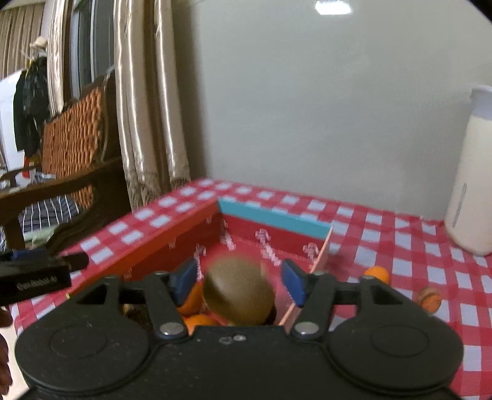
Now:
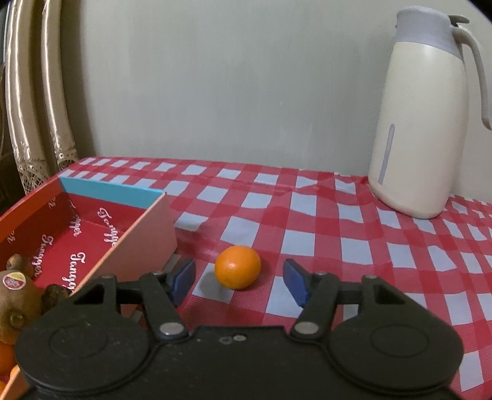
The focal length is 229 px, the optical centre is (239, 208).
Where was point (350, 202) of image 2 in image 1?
[432, 241]
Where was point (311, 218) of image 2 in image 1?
[408, 250]
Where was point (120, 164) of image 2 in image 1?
[245, 190]
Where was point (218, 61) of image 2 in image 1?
[336, 113]
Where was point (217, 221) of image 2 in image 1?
[348, 248]
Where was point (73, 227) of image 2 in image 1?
[225, 241]
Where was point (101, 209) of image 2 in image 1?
[260, 231]
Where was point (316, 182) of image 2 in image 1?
[408, 223]
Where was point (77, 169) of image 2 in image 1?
[199, 188]
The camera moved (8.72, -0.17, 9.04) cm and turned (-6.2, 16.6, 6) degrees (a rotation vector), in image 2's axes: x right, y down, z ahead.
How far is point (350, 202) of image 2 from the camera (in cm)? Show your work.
Match in image 1: (432, 241)
Lens distortion: too large to triangulate
Depth by eye ≈ 25.5 cm
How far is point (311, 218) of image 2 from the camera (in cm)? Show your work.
Match in image 1: (408, 250)
Lens distortion: too large to triangulate
Depth by eye ≈ 23.3 cm
